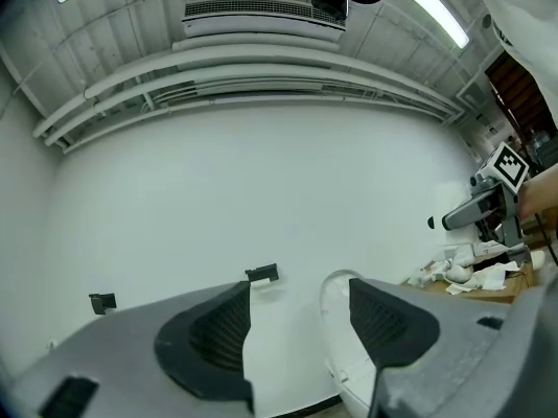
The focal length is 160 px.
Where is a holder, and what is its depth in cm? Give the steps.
Position in the image: (262, 274)
Opposite edges: (247, 278), (277, 271)
Size in pixels = √((277 - 247)² + (278 - 271)²) = 31 px
True size ≈ 17.9 cm
Distance from the camera = focal length · true size / size in pixels = 160 · 17.9 / 31 = 92.4 cm
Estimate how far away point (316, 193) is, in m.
1.135
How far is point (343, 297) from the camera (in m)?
0.770
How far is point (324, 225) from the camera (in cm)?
105.9
